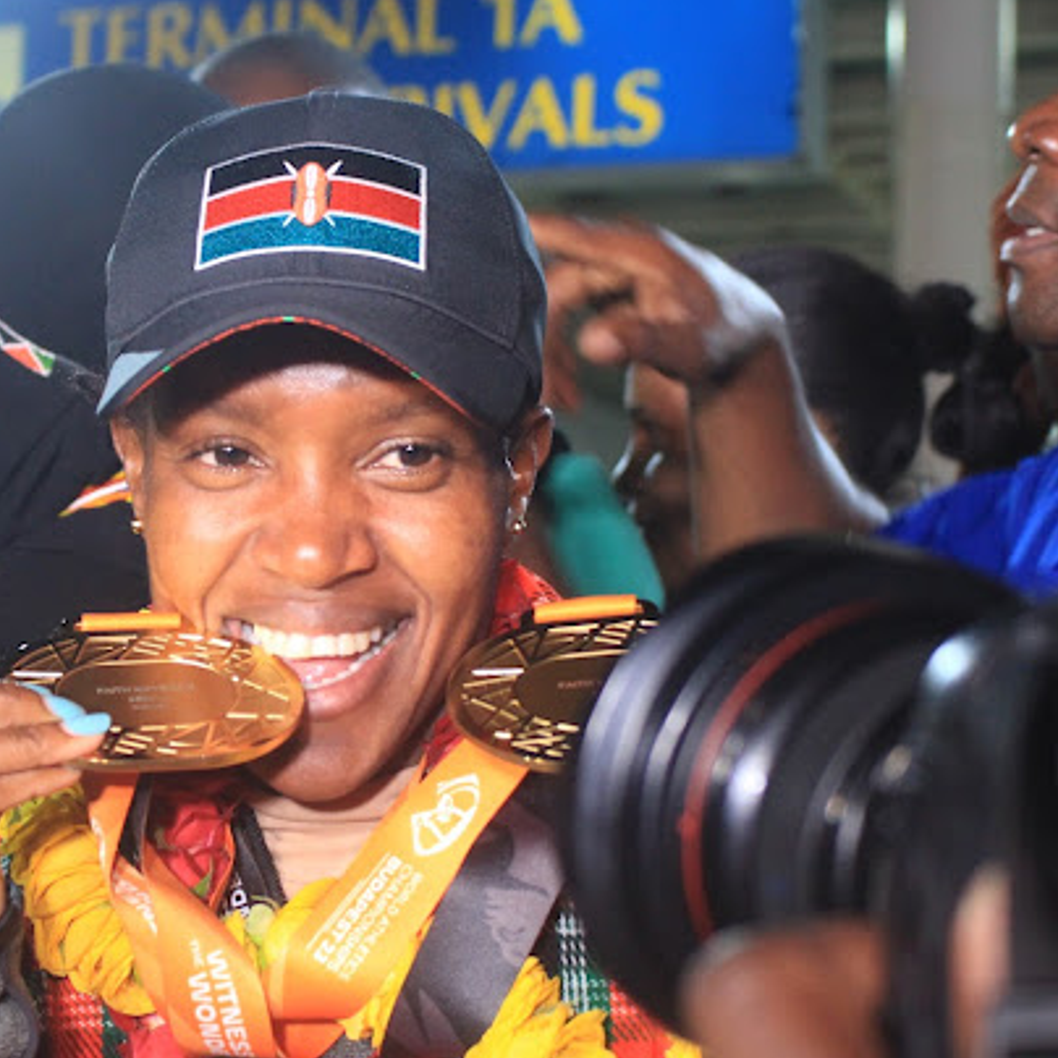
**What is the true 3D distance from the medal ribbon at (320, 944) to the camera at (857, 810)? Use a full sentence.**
The distance separating the medal ribbon at (320, 944) and the camera at (857, 810) is roughly 393 millimeters.

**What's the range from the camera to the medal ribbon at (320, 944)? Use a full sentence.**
The camera sees the medal ribbon at (320, 944) at a depth of 1031 millimeters.

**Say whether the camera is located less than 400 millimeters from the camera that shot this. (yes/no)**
No.

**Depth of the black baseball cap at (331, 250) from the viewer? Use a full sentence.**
From where the picture was taken, the black baseball cap at (331, 250) is about 1068 millimeters away.

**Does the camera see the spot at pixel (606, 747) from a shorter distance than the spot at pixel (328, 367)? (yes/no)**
Yes.

